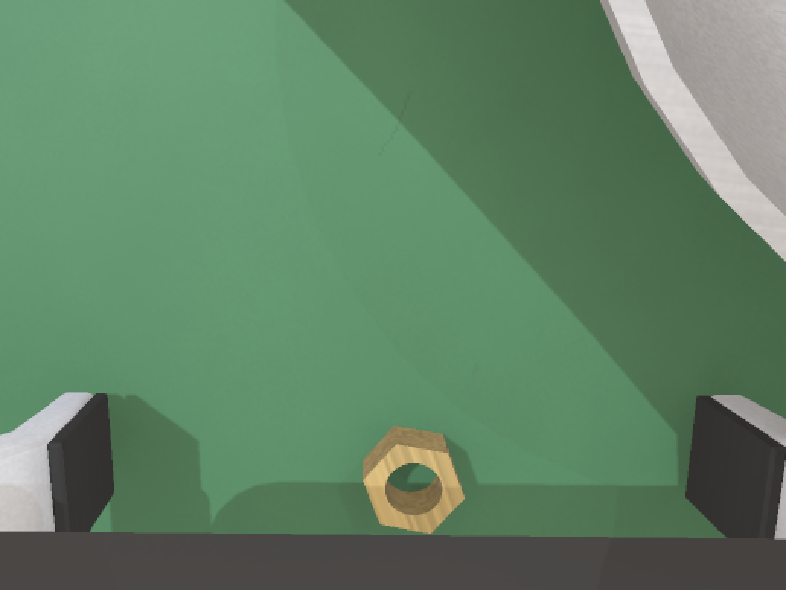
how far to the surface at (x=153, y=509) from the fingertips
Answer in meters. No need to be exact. ~0.05 meters.
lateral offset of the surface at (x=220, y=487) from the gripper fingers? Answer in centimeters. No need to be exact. 3 centimeters to the left.
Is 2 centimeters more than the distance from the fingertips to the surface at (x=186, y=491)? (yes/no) No.
